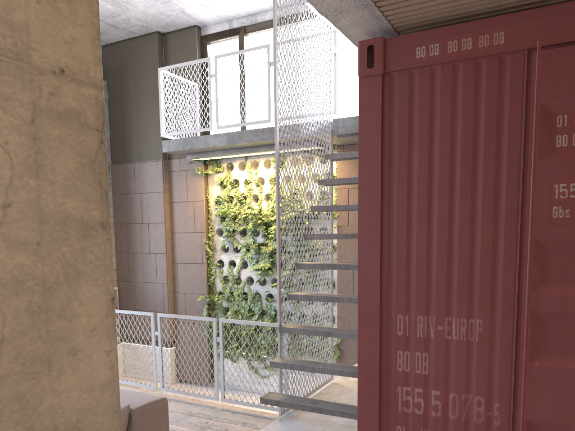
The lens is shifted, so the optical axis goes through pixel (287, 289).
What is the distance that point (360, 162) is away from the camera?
339cm

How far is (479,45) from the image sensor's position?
9.76 feet

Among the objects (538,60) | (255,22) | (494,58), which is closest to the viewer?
(538,60)

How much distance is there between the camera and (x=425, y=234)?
3.27 meters

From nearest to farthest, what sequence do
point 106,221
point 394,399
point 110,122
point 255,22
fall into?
point 106,221 < point 394,399 < point 255,22 < point 110,122

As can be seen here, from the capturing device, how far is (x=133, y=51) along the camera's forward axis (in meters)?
8.04

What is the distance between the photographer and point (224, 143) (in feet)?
21.5

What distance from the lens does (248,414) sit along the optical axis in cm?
527

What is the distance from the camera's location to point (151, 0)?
678 cm

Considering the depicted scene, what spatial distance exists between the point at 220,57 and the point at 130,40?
258 cm

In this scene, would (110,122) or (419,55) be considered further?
(110,122)

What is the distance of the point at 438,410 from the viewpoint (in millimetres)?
3352

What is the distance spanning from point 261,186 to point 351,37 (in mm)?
4333

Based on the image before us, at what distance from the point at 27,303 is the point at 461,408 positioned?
2921 mm

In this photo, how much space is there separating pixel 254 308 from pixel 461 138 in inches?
200

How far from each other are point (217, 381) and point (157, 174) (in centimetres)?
412

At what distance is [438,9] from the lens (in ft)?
9.72

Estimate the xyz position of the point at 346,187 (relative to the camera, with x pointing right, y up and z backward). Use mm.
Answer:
(794, 1380, -6664)

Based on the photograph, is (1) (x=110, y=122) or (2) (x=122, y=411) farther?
(1) (x=110, y=122)

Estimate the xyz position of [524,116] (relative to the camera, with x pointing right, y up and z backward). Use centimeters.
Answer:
(141, 103, -292)

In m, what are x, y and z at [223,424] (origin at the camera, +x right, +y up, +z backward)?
(-0.65, -1.37, -5.01)

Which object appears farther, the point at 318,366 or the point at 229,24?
the point at 229,24

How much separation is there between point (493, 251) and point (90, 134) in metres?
2.62
